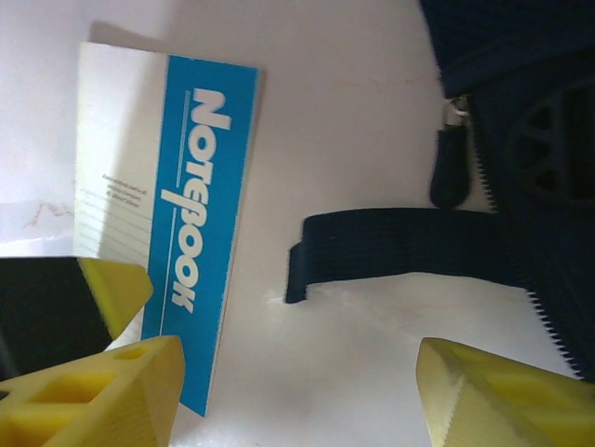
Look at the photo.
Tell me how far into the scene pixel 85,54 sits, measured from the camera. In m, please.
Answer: 0.224 m.
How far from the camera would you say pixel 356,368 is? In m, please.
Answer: 0.163 m.
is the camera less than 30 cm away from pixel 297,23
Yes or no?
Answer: Yes.
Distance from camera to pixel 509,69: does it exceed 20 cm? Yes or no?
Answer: No.
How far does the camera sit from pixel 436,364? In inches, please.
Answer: 3.2 in.
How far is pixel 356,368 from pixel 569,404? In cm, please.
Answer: 10.9 cm.
